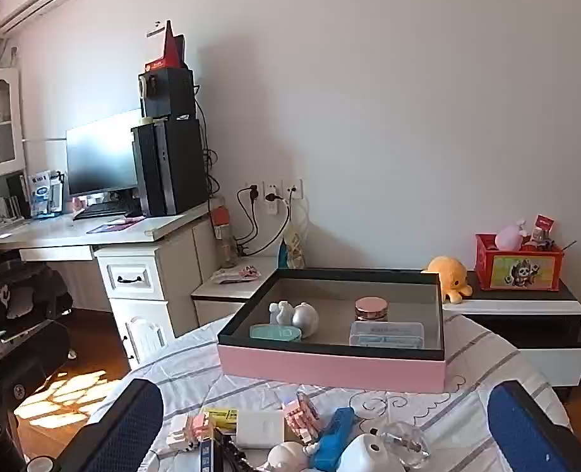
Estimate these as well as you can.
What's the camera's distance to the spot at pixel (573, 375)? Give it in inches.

About 44 inches.

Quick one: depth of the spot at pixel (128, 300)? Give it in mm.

About 1388 millimeters.

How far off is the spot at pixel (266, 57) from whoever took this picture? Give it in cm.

About 156 centimeters.

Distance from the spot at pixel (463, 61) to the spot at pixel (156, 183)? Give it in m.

About 1.30 meters.

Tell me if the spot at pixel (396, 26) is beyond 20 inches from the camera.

Yes.

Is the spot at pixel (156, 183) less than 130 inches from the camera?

Yes.

